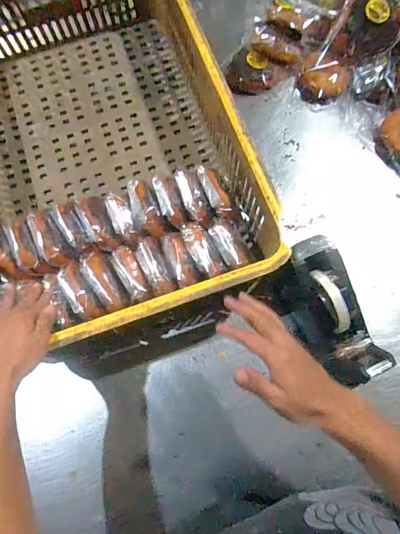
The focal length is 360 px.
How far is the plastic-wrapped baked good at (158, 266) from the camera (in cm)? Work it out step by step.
Opposite edges: (141, 237), (168, 293)
Actual size ≈ 8.3 cm
Size in pixels = √((168 − 141)² + (293 − 237)²) = 62 px
Depth = focal length × actual size / size in pixels = 360 × 8.3 / 62 = 48.2 cm
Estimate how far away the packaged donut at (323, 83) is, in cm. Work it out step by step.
Opposite edges: (295, 83), (351, 83)
Actual size ≈ 10.0 cm
Size in pixels = 351 − 295 = 56 px
Depth = focal length × actual size / size in pixels = 360 × 10.0 / 56 = 64.3 cm
